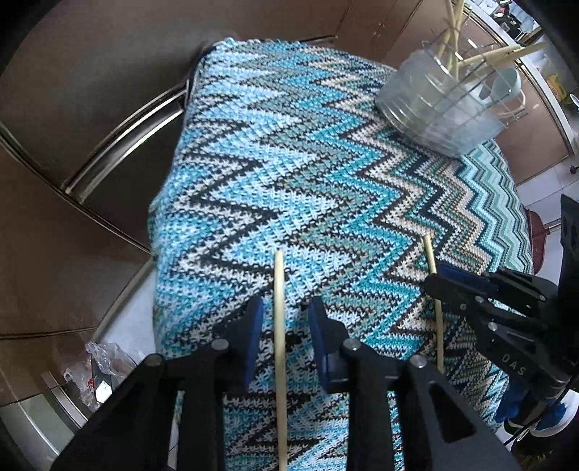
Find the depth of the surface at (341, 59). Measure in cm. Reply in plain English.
20.4 centimetres from the camera.
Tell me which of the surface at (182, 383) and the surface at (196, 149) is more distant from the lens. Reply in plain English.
I'd go with the surface at (196, 149).
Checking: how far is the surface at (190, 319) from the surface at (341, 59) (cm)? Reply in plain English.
Just about 31.8 centimetres.
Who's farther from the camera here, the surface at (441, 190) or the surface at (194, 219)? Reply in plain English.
the surface at (441, 190)
